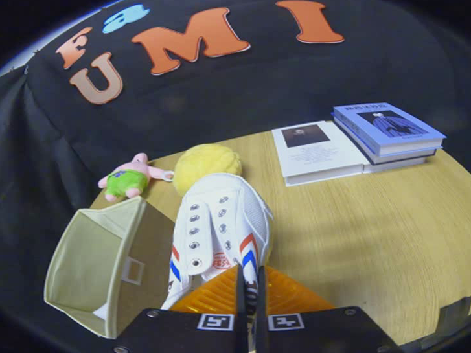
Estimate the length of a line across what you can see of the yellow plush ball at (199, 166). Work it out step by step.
Real size ≈ 14.1 cm
Edges: (173, 176), (237, 153)
Size in pixels = sqrt((237 - 173)^2 + (176 - 153)^2) = 68 px
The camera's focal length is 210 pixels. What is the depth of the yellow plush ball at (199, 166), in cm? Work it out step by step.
Depth = focal length * real size / size in pixels = 210 * 14.1 / 68 = 43.5 cm
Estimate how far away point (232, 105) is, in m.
0.667
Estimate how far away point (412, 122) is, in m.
0.389
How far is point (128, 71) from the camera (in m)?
0.522
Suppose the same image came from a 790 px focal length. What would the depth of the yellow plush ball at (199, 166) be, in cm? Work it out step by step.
Depth = focal length * real size / size in pixels = 790 * 14.1 / 68 = 163.8 cm
